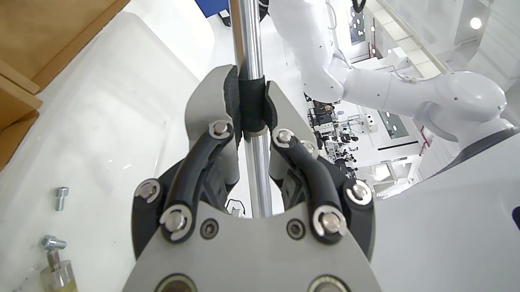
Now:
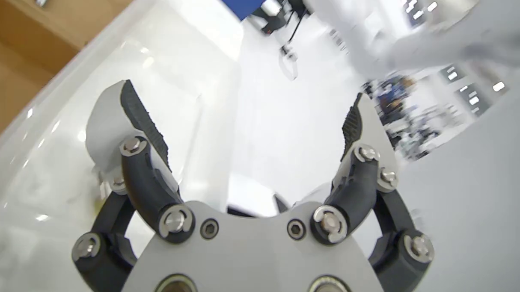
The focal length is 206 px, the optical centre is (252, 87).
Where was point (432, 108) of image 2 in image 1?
[354, 116]
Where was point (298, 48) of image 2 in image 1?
hidden
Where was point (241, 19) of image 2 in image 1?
[209, 16]
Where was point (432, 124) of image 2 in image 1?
[352, 130]
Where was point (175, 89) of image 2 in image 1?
[141, 118]
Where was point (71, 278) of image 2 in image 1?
out of view
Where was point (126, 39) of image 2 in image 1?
[84, 56]
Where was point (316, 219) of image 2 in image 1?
on the gripper
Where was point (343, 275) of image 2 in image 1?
on the gripper
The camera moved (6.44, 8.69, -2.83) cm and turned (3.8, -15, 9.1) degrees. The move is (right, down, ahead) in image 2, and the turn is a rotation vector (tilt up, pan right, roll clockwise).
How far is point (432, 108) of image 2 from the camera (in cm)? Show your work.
Match in image 1: (354, 116)
Lens distortion: too large to triangulate
Depth ≈ 549.7 cm
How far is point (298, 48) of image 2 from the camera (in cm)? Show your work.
Match in image 1: hidden, so can't triangulate
Depth ≈ 348.1 cm
